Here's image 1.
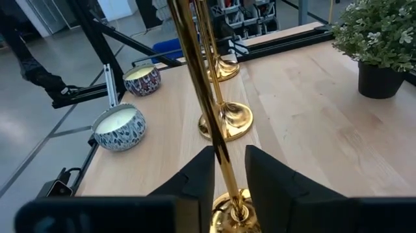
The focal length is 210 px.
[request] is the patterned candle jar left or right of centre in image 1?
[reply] Left.
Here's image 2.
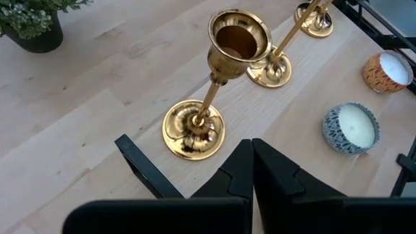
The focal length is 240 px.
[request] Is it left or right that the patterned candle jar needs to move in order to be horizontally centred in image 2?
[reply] Left.
